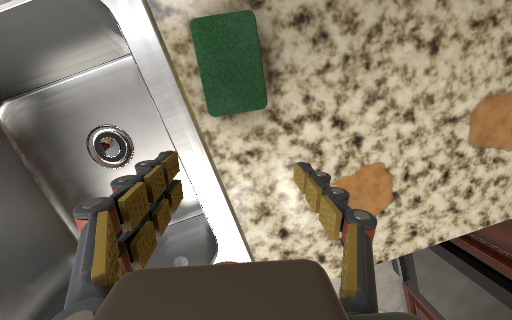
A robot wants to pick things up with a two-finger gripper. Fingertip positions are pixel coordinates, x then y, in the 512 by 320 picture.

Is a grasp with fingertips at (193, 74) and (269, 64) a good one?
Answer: Yes

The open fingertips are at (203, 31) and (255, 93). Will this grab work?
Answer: No

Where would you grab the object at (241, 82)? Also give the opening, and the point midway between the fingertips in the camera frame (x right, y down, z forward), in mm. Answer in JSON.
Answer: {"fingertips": [[193, 77], [270, 64]], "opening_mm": 87, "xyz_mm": [-27, -101, 230]}

